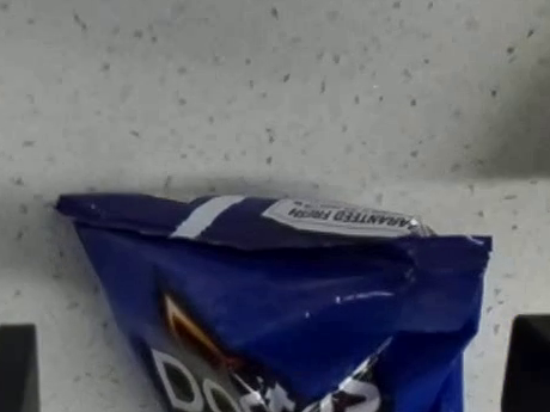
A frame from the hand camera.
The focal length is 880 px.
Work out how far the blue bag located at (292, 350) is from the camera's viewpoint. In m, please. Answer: 0.231 metres
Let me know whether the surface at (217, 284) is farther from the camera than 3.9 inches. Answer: Yes
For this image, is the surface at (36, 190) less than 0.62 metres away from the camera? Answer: Yes
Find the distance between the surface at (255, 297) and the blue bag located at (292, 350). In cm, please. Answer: 1.7 centimetres
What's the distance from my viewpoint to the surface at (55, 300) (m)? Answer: 0.271 metres
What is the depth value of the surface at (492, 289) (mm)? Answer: 289 millimetres
